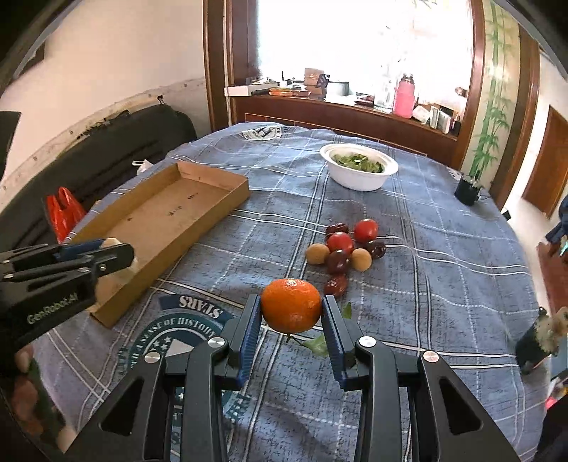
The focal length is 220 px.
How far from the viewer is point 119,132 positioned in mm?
817

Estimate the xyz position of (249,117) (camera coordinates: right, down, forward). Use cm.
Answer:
(-22.8, -71.9, 107.4)

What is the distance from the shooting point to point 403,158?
1.650ft

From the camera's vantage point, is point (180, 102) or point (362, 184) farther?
point (180, 102)

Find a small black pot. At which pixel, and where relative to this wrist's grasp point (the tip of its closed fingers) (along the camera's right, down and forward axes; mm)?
(467, 192), offset (400, -154, 233)

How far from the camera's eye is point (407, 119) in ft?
2.08

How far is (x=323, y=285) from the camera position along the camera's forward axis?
237 millimetres

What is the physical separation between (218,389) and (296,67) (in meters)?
1.29

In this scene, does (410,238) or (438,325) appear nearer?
(438,325)

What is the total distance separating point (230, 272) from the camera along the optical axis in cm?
24.7

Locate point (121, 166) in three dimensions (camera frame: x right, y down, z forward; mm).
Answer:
(-907, -424, 867)

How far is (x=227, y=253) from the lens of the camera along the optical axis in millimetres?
269

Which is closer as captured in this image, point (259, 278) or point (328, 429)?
point (328, 429)

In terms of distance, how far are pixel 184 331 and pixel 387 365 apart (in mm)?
195

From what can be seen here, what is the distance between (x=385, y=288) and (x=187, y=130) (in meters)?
1.42

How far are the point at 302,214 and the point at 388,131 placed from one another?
643mm

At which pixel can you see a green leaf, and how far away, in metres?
[320, 345], 0.187 metres

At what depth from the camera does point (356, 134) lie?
775mm

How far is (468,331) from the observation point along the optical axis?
17.9 cm
